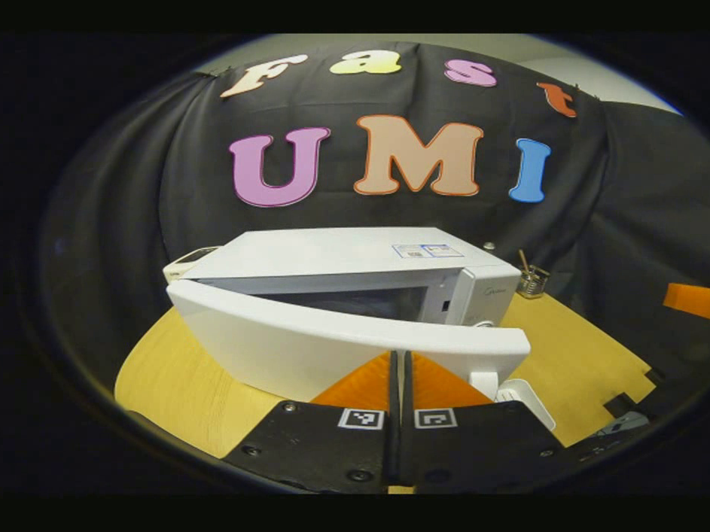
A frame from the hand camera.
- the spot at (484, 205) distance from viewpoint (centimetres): 62.0
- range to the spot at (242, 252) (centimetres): 29.0
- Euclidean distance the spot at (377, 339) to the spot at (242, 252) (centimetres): 23.0
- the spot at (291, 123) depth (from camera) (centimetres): 54.7
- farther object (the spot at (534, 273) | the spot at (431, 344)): spot at (534, 273)
